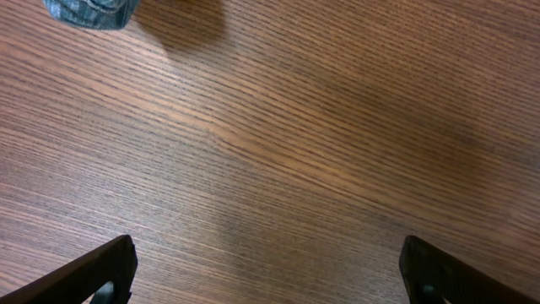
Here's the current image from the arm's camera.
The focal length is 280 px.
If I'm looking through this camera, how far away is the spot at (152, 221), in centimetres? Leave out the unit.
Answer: 15.6
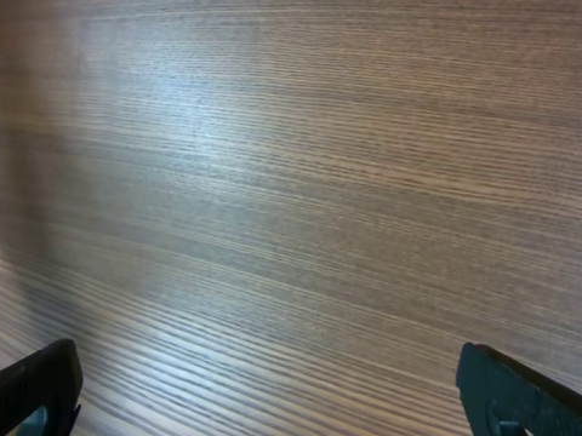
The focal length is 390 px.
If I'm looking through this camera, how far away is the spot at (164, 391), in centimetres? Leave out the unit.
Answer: 32.5
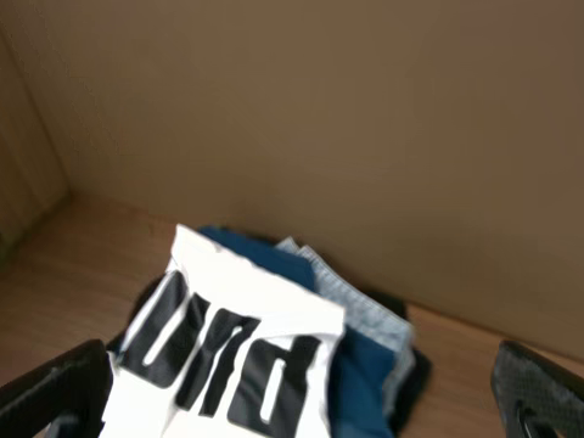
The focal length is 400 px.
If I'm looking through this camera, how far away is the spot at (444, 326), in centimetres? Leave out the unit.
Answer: 47.8
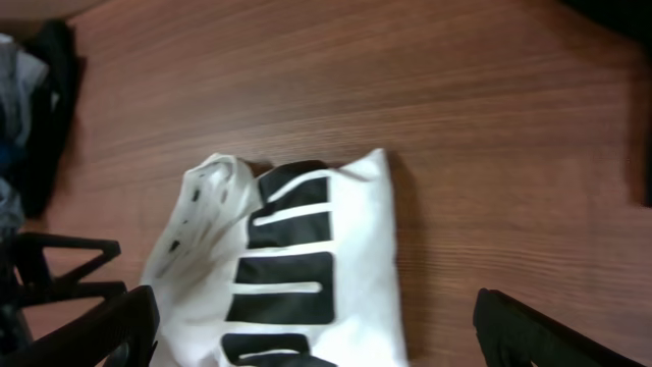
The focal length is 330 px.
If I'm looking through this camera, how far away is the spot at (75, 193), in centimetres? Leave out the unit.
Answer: 46.5
